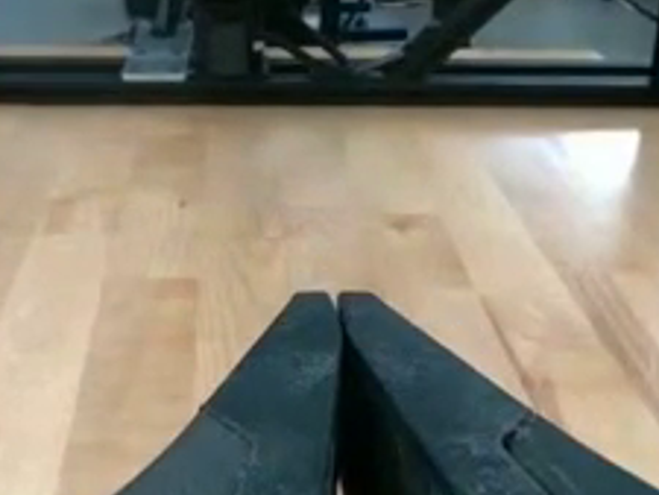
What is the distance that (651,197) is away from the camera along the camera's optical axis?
24.41 inches

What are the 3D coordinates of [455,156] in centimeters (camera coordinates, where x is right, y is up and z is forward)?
(8.6, 6.4, 67.1)

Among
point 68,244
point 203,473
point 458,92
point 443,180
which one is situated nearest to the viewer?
point 203,473

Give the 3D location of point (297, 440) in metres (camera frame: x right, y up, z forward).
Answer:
(-0.003, -0.014, 0.071)

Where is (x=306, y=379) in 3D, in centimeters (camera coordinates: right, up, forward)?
(-0.2, -1.1, 8.3)

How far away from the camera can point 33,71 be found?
766 mm

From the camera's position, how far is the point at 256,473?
0.216 ft

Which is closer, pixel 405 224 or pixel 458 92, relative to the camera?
pixel 405 224

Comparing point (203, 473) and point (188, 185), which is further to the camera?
point (188, 185)

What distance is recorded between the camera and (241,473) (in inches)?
2.59

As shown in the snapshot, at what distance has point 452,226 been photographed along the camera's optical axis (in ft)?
1.855

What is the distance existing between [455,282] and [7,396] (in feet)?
0.766

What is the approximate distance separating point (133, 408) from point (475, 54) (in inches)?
22.34

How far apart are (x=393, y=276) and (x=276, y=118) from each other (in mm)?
259

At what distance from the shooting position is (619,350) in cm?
45.5

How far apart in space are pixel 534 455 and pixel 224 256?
1.500ft

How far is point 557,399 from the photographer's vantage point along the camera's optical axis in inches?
16.37

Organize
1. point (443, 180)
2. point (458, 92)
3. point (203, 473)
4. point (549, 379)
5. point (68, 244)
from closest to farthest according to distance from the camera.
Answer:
point (203, 473)
point (549, 379)
point (68, 244)
point (443, 180)
point (458, 92)

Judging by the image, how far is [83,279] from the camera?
0.490 meters

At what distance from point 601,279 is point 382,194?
5.93 inches

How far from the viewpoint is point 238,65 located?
2.456 feet

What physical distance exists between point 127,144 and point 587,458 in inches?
24.48

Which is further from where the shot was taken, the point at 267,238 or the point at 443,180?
the point at 443,180
